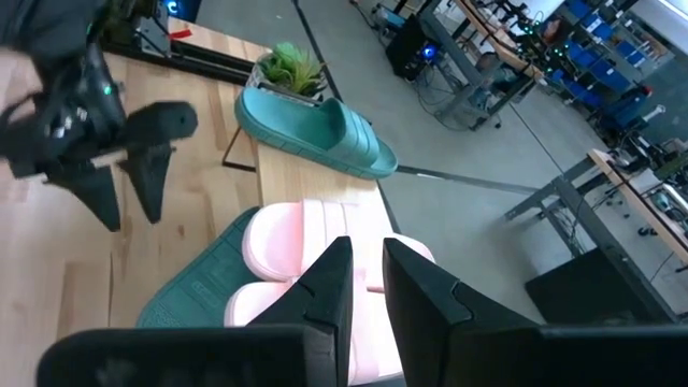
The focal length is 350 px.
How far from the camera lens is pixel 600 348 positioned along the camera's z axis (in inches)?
1.40

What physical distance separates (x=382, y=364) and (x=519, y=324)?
0.28 metres

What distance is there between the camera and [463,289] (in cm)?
7.3

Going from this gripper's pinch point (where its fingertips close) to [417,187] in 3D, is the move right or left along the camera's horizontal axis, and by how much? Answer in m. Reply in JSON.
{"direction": "right", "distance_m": 0.538}

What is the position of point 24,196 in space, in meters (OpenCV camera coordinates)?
(-0.383, 0.006, 0.418)

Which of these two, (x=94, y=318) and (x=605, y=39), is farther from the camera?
(x=605, y=39)

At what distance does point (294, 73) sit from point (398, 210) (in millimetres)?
1725

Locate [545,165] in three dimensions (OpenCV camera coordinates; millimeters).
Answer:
(2569, -336, 4378)

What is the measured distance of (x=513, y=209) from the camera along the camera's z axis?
295.9cm

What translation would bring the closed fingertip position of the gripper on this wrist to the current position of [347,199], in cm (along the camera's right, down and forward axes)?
(-0.2, -0.8, 38.7)

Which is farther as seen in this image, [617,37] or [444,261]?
[617,37]

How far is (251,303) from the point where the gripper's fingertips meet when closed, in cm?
22.2

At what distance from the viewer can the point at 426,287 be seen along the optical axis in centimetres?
7.4

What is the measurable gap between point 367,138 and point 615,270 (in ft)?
7.48

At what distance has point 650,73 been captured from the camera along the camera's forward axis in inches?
189.62

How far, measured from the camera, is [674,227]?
2244 mm

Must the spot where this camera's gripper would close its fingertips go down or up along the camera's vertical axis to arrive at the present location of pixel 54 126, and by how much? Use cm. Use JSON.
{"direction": "up", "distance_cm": 6.9}

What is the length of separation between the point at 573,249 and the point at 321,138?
2.82 metres

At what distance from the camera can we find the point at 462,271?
2.21 m

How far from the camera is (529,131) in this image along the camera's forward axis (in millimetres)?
4872

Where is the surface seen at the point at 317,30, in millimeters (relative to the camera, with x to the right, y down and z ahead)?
(-227, -1530, 3315)

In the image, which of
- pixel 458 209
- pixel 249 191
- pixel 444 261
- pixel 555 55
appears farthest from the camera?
pixel 555 55

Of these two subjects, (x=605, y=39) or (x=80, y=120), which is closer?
(x=80, y=120)

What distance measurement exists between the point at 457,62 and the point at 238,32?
6.423 feet

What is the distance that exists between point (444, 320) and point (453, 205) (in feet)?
8.84

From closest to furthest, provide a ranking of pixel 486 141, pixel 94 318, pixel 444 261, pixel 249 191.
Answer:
pixel 94 318 < pixel 249 191 < pixel 444 261 < pixel 486 141

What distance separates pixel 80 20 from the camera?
249 mm
